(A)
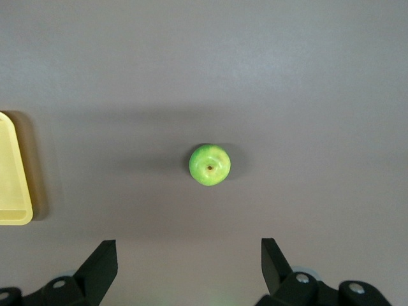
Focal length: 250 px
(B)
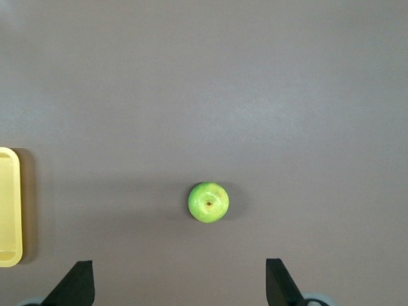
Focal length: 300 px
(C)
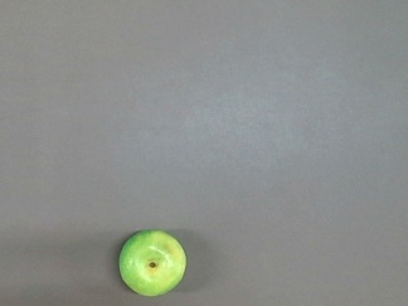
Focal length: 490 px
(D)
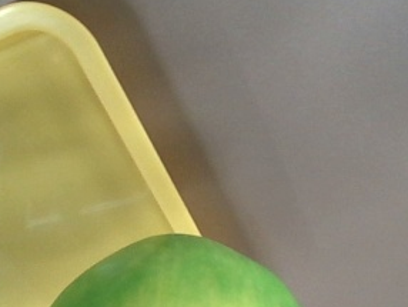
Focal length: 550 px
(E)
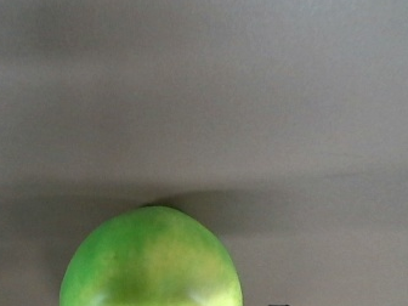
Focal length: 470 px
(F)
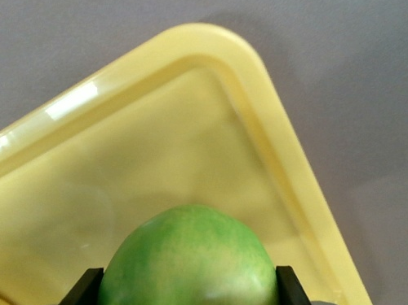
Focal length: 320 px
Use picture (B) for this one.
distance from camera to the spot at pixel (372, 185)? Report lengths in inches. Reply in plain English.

Close to 24.5 inches.

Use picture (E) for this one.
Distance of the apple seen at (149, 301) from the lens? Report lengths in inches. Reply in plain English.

It's 7.2 inches away.

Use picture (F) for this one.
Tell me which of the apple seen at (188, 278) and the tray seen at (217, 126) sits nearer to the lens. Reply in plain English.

It's the apple.

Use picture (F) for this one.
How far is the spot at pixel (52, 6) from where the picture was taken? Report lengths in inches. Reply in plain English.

6.9 inches.

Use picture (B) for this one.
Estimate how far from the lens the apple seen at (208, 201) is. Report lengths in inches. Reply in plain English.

It's roughly 22.4 inches from the lens.

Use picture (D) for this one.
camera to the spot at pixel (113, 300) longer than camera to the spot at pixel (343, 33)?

no

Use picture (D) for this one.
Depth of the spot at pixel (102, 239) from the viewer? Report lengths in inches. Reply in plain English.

Close to 14.9 inches.

